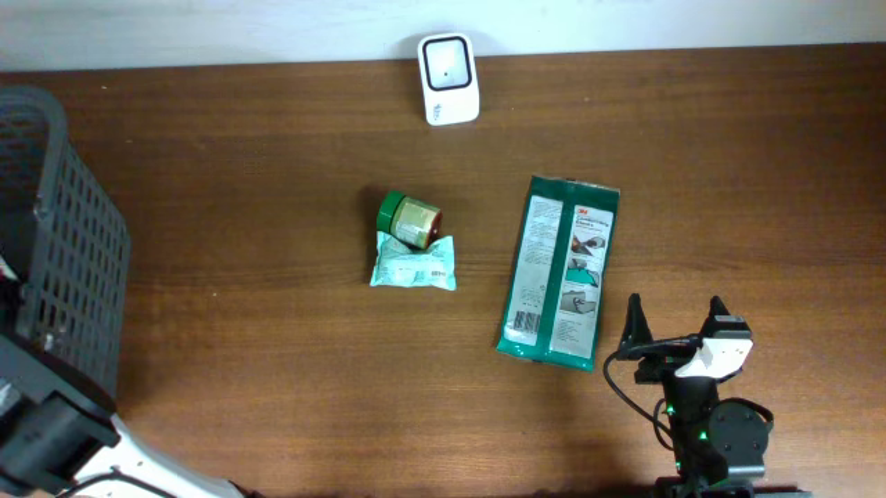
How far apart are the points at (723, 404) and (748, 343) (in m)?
0.135
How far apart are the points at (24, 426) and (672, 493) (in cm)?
60.5
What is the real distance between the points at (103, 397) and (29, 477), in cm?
7.7
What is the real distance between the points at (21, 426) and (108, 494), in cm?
10.2
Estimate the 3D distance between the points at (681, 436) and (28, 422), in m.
0.613
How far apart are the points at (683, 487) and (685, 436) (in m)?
0.053
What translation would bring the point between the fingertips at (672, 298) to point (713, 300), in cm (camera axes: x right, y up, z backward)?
4.9, -0.3, 0.5
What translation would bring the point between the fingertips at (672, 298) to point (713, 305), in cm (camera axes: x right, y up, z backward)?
4.8, -0.8, 0.5
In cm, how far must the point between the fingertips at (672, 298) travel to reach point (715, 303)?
5.0
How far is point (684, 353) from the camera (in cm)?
70.1
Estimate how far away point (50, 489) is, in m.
0.507
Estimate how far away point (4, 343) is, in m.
0.482
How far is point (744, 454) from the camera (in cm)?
58.8
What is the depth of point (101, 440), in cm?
52.2
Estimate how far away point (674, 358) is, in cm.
69.7
